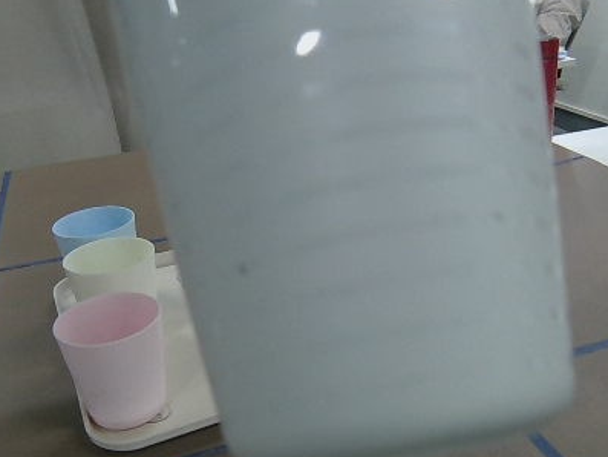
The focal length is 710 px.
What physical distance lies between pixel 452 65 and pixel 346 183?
3.3 centimetres

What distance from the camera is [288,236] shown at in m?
0.143

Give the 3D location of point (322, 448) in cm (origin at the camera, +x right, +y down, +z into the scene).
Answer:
(0.4, 4.5, 14.4)

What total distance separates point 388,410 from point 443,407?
11 millimetres

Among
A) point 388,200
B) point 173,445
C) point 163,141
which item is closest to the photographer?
point 388,200

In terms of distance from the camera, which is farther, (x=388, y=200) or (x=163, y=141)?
(x=163, y=141)

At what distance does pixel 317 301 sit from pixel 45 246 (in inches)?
31.20

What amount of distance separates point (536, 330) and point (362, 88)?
6.2 cm

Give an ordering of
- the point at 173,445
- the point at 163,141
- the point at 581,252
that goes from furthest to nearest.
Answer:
the point at 581,252, the point at 173,445, the point at 163,141

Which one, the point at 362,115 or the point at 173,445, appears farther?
the point at 173,445

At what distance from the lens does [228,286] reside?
152 millimetres

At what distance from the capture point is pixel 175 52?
15.2cm

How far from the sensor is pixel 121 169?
1.128 meters

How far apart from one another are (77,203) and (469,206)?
922mm

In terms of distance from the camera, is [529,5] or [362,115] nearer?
[362,115]

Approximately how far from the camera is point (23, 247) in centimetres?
86.9

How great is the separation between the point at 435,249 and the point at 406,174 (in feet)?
0.053

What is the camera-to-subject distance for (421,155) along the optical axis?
0.463 ft

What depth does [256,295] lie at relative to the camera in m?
0.148

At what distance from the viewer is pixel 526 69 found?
158 millimetres

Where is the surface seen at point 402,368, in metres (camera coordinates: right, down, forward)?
(0.020, 0.028, 0.139)

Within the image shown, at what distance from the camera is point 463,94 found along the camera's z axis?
5.71 inches

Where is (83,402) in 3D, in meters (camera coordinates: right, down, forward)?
(-0.168, 0.133, 0.538)
